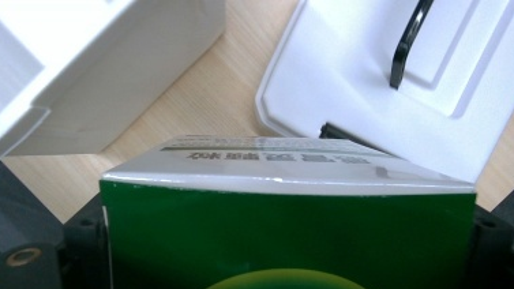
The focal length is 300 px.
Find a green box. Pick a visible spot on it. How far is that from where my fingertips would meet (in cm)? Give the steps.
Where the fingertips would meet: pixel (267, 180), depth ≈ 11.2 cm
Green box: pixel (273, 229), depth ≈ 5.4 cm
Ahead = object depth - fingertip depth = 5.4 - 11.2 = -5.8 cm
Right of the fingertips ≈ -0.3 cm
Down from the fingertips ≈ 0.6 cm
Straight-line distance = √(ahead² + right² + down²) = √((-5.8)² + (-0.3)² + 0.6²) = 5.8 cm
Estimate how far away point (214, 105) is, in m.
0.242
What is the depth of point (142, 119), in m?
0.242
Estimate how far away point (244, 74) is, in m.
0.241
